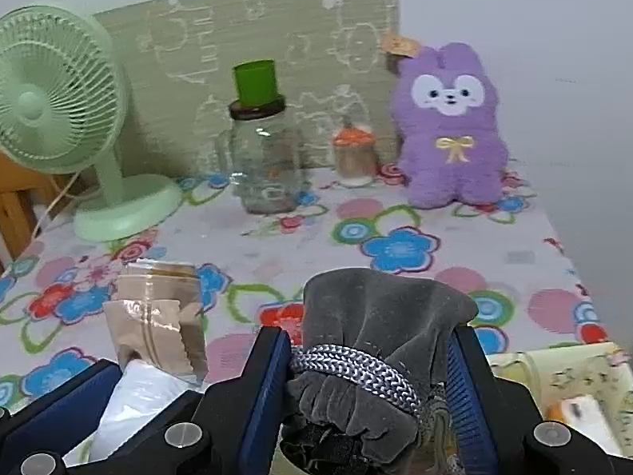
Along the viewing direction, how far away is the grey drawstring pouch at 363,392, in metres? 0.103 metres
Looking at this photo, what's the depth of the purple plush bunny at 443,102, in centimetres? 58.9 centimetres
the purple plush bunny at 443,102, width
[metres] 0.121 metres
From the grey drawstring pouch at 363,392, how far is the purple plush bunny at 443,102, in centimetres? 52.6 centimetres
